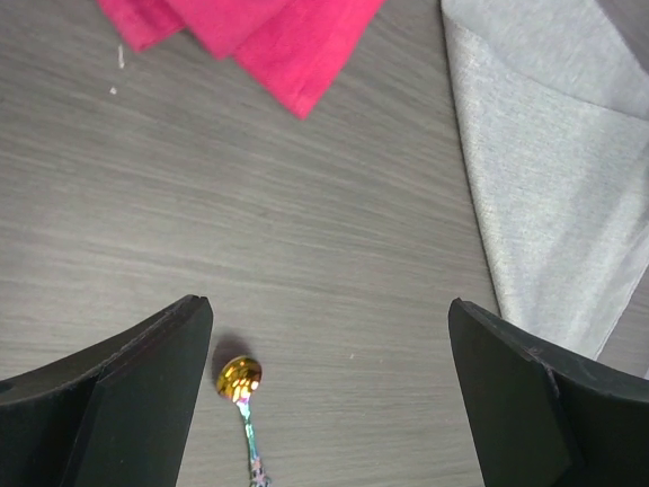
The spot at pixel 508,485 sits 3.8 inches from the camera.
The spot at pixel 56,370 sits 3.4 inches from the camera.
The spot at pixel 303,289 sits 13.1 inches from the camera.
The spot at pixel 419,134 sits 13.4 inches from the camera.
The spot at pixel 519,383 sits 3.6 inches from the camera.
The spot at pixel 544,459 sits 3.2 inches from the camera.
